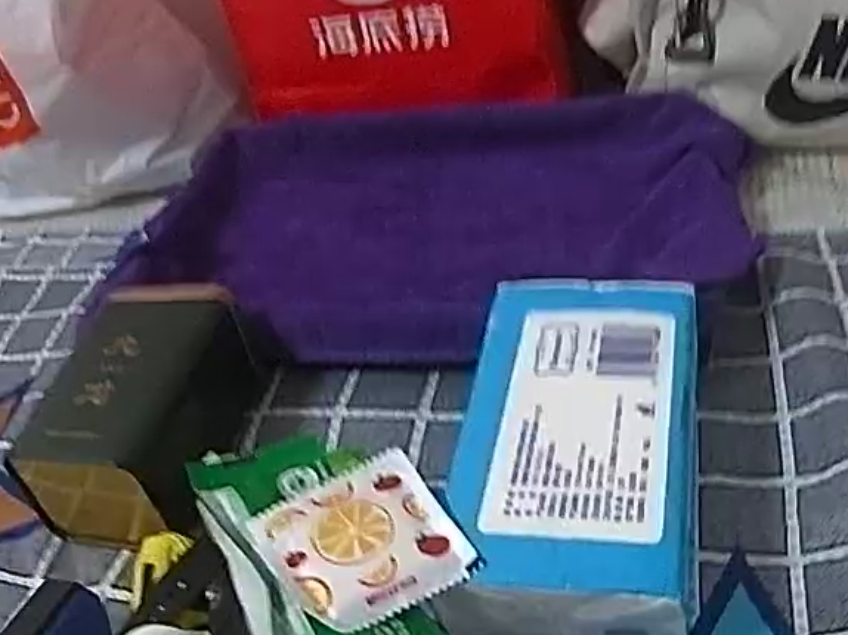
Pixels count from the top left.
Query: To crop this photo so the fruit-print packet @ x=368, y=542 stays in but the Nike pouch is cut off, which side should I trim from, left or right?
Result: Right
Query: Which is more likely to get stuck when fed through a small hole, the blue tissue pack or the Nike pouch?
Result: The Nike pouch
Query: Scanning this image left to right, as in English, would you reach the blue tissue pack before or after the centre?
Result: After
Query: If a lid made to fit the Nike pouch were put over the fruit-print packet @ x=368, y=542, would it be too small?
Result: No
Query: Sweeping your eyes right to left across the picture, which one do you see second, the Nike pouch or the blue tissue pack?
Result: The blue tissue pack
